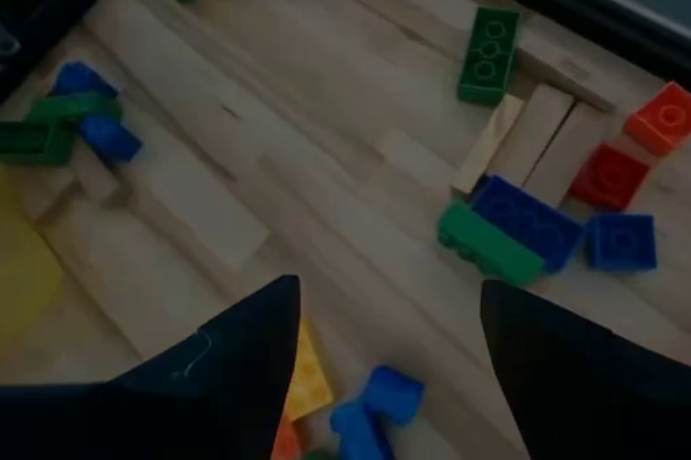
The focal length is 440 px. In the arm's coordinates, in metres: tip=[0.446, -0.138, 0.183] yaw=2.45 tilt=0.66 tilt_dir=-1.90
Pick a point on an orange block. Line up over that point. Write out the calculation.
Orange block: pixel (660, 126)
Going straight down, the gripper lands at: (447, 314)
Offset right in the image ≈ 0.136 m
Offset up in the image ≈ 0.112 m
Image right, in the arm's axes = (cos(yaw), sin(yaw)) = (cos(2.45), sin(2.45)) = (-0.770, 0.638)
Image up, in the arm's axes = (-sin(yaw), cos(yaw)) = (-0.638, -0.770)
Move = offset right × image right + offset up × image up = 0.136 × (-0.770, 0.638) + 0.112 × (-0.638, -0.770) = (-0.176, 0.001) m
New position = tip + move = (0.446, -0.138) + (-0.176, 0.001) = (0.270, -0.137) m
Distance to move = √((-0.176)² + 0.001²) = 0.176 m
Lined up before moving (within 0.02 m)? 0.176 ≥ 0.02, so no
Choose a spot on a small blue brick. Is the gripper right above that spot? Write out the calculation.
Small blue brick: pixel (533, 223)
Going straight down, the gripper lands at: (447, 314)
Offset right in the image ≈ 0.055 m
Offset up in the image ≈ 0.054 m
Image right, in the arm's axes = (cos(yaw), sin(yaw)) = (cos(2.45), sin(2.45)) = (-0.770, 0.638)
Image up, in the arm's axes = (-sin(yaw), cos(yaw)) = (-0.638, -0.770)
Move = offset right × image right + offset up × image up = 0.055 × (-0.770, 0.638) + 0.054 × (-0.638, -0.770) = (-0.077, -0.006) m
New position = tip + move = (0.446, -0.138) + (-0.077, -0.006) = (0.369, -0.144) m
Distance to move = √((-0.077)² + (-0.006)²) = 0.077 m
Lined up (within 0.02 m)? 0.077 ≥ 0.02, so no
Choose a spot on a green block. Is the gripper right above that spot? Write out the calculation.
Green block: pixel (469, 235)
Going straight down, the gripper lands at: (447, 314)
Offset right in the image ≈ 0.017 m
Offset up in the image ≈ 0.047 m
Image right, in the arm's axes = (cos(yaw), sin(yaw)) = (cos(2.45), sin(2.45)) = (-0.770, 0.638)
Image up, in the arm's axes = (-sin(yaw), cos(yaw)) = (-0.638, -0.770)
Move = offset right × image right + offset up × image up = 0.017 × (-0.770, 0.638) + 0.047 × (-0.638, -0.770) = (-0.043, -0.025) m
New position = tip + move = (0.446, -0.138) + (-0.043, -0.025) = (0.403, -0.163) m
Distance to move = √((-0.043)² + (-0.025)²) = 0.050 m
Lined up (within 0.02 m)? 0.050 ≥ 0.02, so no
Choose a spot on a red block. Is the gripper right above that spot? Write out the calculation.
Red block: pixel (609, 180)
Going straight down, the gripper lands at: (447, 314)
Offset right in the image ≈ 0.103 m
Offset up in the image ≈ 0.078 m
Image right, in the arm's axes = (cos(yaw), sin(yaw)) = (cos(2.45), sin(2.45)) = (-0.770, 0.638)
Image up, in the arm's axes = (-sin(yaw), cos(yaw)) = (-0.638, -0.770)
Move = offset right × image right + offset up × image up = 0.103 × (-0.770, 0.638) + 0.078 × (-0.638, -0.770) = (-0.129, 0.006) m
New position = tip + move = (0.446, -0.138) + (-0.129, 0.006) = (0.317, -0.132) m
Distance to move = √((-0.129)² + 0.006²) = 0.129 m
Lined up (within 0.02 m)? 0.129 ≥ 0.02, so no
